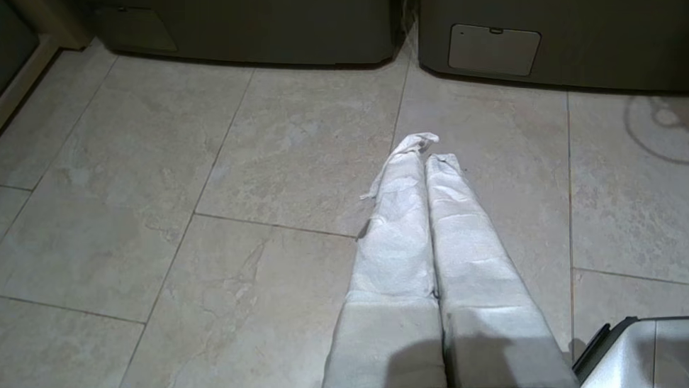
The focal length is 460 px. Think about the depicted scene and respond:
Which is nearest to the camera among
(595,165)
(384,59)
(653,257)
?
(653,257)

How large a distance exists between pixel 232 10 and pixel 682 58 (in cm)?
86.3

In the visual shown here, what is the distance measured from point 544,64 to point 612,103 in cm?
17.2

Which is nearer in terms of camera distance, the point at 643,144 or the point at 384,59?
the point at 643,144

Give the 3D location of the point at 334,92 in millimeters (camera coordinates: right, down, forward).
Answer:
(-21, -221, 1003)

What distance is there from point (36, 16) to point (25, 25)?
0.036 m

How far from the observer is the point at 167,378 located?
748 millimetres

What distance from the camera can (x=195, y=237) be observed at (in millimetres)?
865

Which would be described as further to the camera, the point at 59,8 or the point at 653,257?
the point at 59,8

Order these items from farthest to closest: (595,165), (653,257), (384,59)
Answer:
(384,59) → (595,165) → (653,257)

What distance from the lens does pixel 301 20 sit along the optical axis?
3.005 feet

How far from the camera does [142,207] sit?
914 millimetres

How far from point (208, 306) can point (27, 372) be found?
307 mm

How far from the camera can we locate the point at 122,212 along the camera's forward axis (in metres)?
0.914

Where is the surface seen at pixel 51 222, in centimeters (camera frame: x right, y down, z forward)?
(-56.6, 5.5, 92.5)

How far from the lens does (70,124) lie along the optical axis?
104.4cm

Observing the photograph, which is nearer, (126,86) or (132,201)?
(132,201)

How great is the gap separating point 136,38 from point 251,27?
296mm

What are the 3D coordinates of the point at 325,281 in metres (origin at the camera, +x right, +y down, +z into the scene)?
(-0.032, 0.150, 0.790)

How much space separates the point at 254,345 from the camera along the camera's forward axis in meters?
0.753

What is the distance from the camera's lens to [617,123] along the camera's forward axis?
866 mm

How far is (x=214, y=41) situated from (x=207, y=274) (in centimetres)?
50.9

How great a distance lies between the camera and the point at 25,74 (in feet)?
3.536
